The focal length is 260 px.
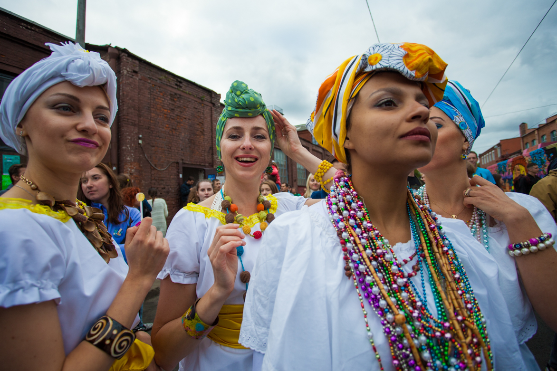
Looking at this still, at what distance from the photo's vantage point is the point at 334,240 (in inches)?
43.5

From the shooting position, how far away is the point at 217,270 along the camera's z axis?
128 cm

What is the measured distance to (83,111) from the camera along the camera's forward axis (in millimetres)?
1179

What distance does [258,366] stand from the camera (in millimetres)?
1061

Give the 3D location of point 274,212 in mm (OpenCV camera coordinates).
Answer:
(-27, 200, 1904)

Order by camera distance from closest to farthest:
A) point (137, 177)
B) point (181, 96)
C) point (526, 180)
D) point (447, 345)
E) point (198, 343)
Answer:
point (447, 345) → point (198, 343) → point (526, 180) → point (137, 177) → point (181, 96)

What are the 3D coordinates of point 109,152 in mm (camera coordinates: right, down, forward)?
(-5311, -1043, 8053)

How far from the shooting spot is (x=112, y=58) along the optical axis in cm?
798

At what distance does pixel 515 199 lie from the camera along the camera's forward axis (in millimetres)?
1587

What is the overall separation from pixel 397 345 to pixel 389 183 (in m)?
0.64

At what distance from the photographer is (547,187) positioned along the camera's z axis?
8.37 feet

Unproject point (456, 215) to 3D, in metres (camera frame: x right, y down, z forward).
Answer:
(1.16, 0.19, 1.68)

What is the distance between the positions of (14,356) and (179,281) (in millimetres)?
738

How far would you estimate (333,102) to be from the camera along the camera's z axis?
1218mm

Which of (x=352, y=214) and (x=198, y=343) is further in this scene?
(x=198, y=343)

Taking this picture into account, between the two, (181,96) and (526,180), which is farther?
(181,96)

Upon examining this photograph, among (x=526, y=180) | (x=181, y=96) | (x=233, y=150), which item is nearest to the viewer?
(x=233, y=150)

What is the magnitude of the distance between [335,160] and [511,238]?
413 cm

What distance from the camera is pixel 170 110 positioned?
9581mm

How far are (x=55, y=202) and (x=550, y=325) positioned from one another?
96.7 inches

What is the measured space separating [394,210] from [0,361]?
4.99ft

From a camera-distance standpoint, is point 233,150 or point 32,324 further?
point 233,150

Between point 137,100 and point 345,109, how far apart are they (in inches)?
362
